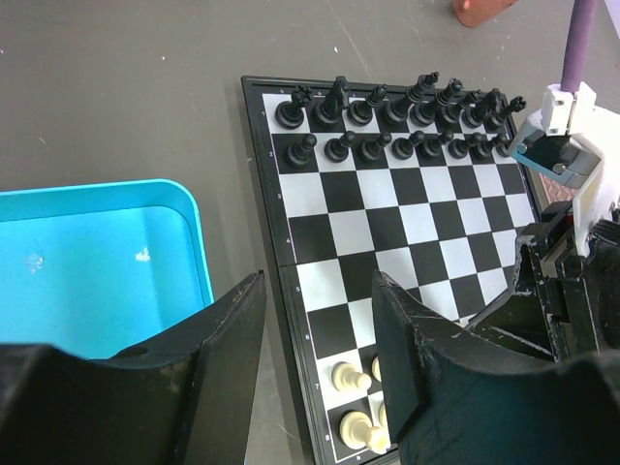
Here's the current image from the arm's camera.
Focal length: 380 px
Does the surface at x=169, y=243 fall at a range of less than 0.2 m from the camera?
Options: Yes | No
No

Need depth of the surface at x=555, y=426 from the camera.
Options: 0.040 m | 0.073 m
0.040 m

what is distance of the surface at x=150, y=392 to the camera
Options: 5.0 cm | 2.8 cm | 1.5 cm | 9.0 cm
5.0 cm

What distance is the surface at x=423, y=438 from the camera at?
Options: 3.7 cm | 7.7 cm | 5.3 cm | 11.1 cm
7.7 cm

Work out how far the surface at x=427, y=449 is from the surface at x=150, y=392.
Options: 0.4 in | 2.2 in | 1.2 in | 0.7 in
2.2 in

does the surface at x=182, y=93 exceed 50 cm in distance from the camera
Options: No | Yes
No

